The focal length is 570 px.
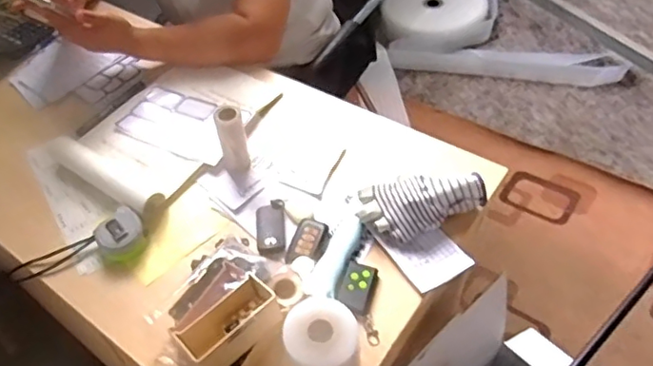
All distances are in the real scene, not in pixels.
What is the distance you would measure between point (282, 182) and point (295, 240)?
108mm

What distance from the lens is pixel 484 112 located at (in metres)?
1.91

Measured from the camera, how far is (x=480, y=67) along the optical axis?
2013 mm

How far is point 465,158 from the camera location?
81.8cm

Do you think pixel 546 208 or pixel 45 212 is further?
pixel 546 208

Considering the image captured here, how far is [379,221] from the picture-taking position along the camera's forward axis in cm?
73.6

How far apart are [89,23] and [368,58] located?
825 mm

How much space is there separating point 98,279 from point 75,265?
0.05 meters

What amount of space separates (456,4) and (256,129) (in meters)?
1.51

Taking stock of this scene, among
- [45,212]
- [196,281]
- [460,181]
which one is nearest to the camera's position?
[196,281]

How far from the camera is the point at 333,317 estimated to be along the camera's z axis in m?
0.57

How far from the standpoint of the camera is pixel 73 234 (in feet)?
2.49

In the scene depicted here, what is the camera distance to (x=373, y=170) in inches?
31.89

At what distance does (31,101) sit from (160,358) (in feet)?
1.81

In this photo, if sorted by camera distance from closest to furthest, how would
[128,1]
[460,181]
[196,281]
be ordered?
[196,281], [460,181], [128,1]

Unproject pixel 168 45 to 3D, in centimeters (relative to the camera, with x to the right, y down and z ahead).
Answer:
(-27.0, -23.5, 93.8)

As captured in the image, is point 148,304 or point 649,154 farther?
point 649,154

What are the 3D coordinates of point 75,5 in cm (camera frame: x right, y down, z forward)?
(-42.5, -30.2, 91.2)

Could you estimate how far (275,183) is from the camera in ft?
2.64

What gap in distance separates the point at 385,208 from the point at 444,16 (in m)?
1.56

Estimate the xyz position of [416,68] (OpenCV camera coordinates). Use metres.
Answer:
(0.299, -0.394, 2.020)

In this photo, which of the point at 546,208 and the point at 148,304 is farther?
the point at 546,208

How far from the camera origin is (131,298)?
0.69 meters
